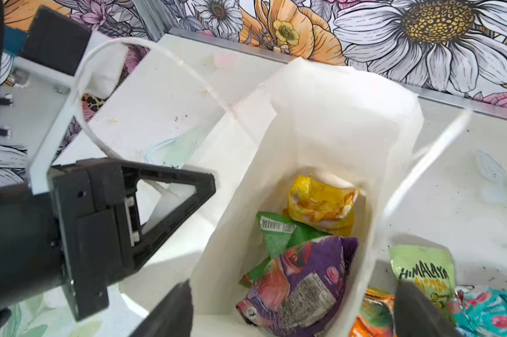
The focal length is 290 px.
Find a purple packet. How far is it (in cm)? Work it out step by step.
Position in the image: (291, 302)
Opposite edges: (270, 330), (342, 237)
Size in the image = sqrt((342 - 270)**2 + (330 - 237)**2) = 118 px
Real size ~ 12.2 cm
Distance from the camera = focal length * real size / size in the image = 290 * 12.2 / 118 = 30.0 cm
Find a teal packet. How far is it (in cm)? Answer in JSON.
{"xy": [488, 311], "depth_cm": 32.6}
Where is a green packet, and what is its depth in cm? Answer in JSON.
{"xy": [285, 233], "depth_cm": 36.9}
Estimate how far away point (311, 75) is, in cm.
25.4
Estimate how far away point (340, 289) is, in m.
0.303
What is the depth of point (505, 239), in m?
0.409
